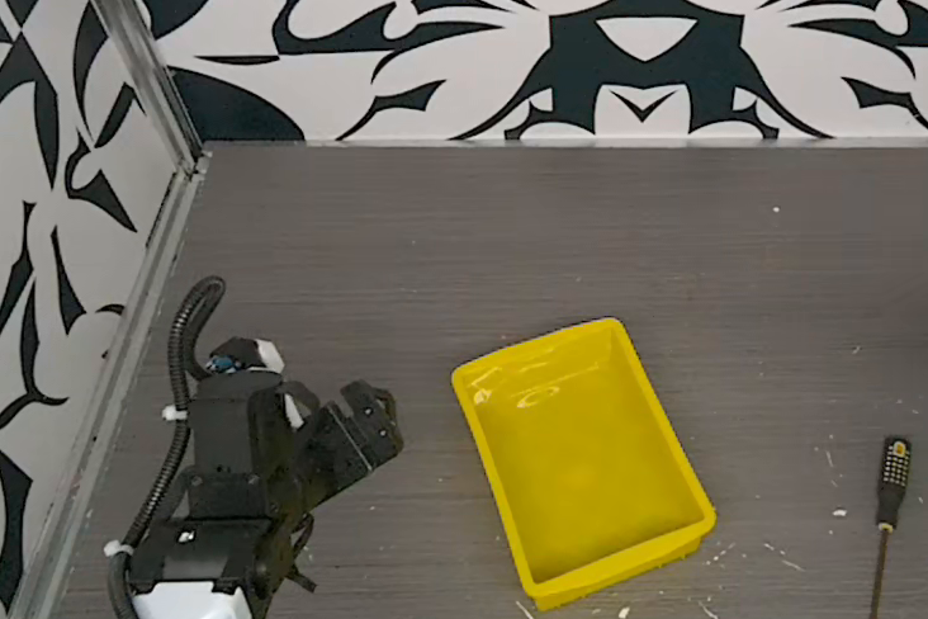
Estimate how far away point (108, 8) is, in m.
1.091
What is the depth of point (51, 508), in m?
0.980
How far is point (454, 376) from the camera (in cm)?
93.3
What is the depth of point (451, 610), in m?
0.872
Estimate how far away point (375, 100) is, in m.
1.237
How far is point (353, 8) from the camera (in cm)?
112.8
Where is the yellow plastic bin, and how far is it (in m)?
(588, 480), 0.955 m
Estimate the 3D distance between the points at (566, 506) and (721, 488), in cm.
15.4
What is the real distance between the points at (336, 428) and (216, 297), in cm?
14.7
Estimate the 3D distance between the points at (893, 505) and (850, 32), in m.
0.560
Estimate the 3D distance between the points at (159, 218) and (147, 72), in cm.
18.8
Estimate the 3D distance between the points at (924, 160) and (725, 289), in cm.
36.1
